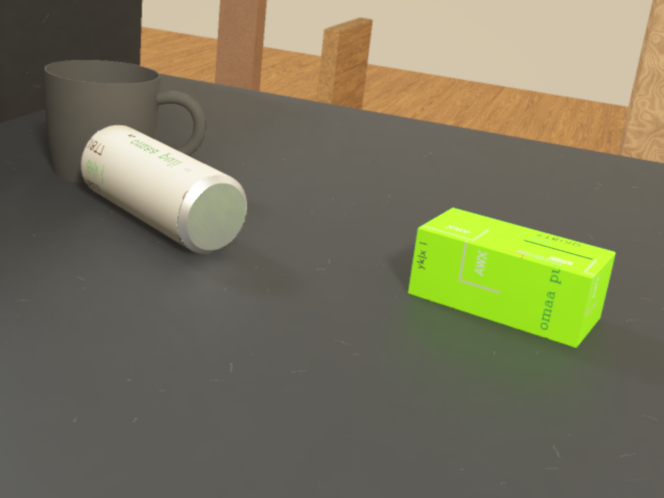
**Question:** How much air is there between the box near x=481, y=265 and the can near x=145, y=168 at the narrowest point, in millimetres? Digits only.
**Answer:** 116

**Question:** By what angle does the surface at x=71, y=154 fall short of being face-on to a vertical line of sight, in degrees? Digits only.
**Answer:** 83

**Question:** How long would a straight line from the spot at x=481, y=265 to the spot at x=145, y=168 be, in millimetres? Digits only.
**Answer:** 227

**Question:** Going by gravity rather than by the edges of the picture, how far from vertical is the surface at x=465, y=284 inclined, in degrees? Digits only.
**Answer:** 0

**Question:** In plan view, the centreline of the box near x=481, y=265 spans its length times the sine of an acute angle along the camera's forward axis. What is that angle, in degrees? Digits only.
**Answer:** 30

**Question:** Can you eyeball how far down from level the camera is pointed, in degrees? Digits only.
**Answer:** 21

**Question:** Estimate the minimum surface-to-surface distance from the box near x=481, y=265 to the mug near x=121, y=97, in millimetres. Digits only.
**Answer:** 222

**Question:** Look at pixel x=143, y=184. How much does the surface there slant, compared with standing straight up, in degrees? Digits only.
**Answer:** 22

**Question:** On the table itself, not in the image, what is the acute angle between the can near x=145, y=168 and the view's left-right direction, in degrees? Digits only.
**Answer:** 48

